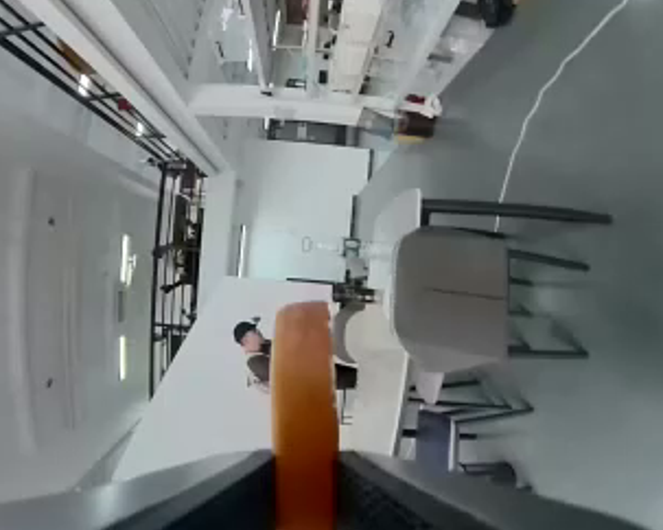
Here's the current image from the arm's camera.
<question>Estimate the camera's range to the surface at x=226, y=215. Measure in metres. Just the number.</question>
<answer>5.29</answer>
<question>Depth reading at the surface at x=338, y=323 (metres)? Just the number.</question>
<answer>2.26</answer>
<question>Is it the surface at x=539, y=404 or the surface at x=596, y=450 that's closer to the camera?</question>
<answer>surface at x=596, y=450</answer>
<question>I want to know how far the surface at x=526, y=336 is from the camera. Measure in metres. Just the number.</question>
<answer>1.39</answer>
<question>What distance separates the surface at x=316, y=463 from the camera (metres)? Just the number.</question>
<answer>0.09</answer>
